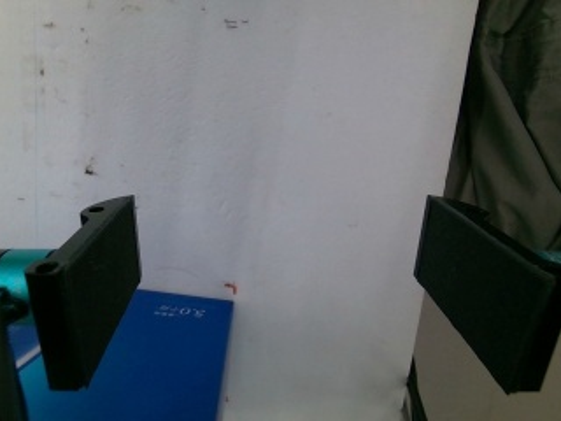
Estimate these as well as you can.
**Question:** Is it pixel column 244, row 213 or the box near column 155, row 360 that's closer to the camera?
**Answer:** the box near column 155, row 360

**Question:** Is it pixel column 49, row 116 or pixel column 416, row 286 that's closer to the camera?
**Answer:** pixel column 49, row 116

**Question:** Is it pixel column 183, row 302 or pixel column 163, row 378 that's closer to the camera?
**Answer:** pixel column 163, row 378

